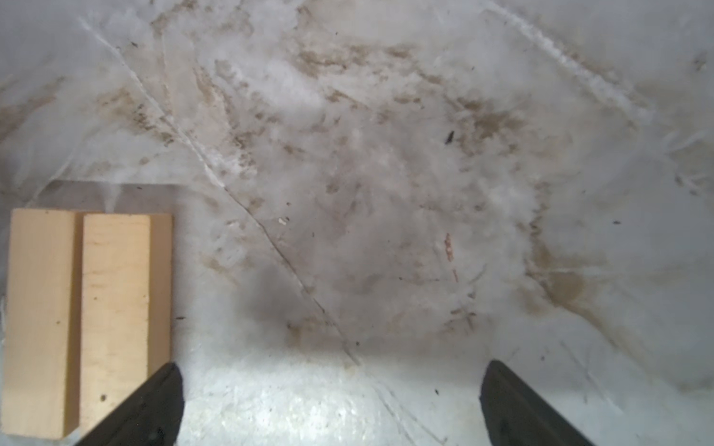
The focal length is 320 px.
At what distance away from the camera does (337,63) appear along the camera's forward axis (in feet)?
0.384

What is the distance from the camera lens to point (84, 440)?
66 mm

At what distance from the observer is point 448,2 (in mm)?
116

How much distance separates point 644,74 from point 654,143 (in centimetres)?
2.3

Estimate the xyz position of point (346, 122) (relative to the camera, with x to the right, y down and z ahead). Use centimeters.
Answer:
(-0.4, -3.5, 11.8)

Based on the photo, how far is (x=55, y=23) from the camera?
4.51 inches

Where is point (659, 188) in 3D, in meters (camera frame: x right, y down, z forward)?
(0.106, -0.012, 0.121)

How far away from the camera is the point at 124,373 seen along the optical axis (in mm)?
109

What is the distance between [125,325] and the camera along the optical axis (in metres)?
0.108

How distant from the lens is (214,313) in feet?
0.400

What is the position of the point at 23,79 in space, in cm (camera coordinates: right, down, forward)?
(-13.5, -5.5, 11.6)

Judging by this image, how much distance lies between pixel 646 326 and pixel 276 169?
0.467ft

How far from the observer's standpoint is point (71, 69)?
0.116 m

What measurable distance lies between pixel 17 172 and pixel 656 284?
24.5 centimetres

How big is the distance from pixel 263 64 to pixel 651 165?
0.145 m

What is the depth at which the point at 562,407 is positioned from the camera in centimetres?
12.5

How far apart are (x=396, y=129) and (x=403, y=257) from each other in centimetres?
4.4

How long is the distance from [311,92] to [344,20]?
0.093 feet
